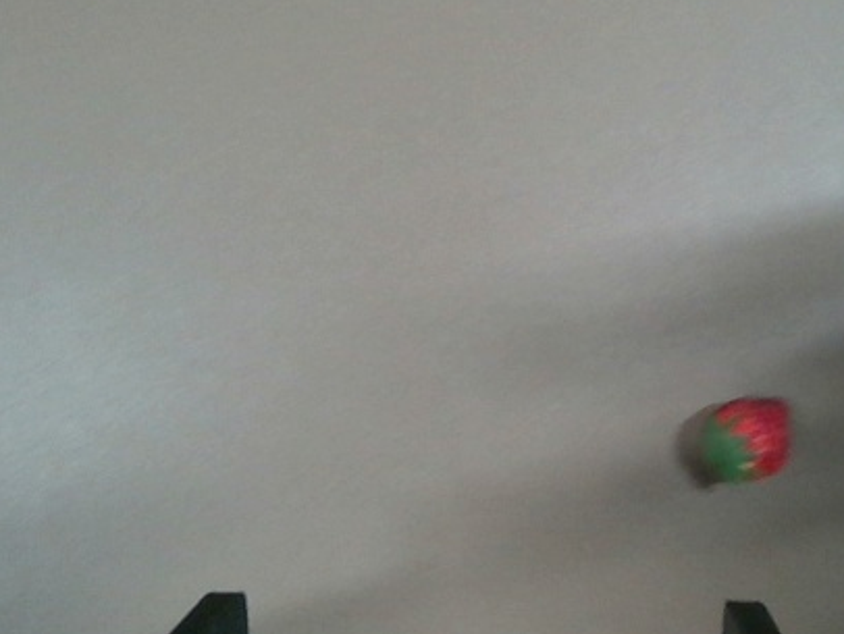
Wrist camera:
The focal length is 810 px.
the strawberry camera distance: 11.7 in
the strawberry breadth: 1.3 in
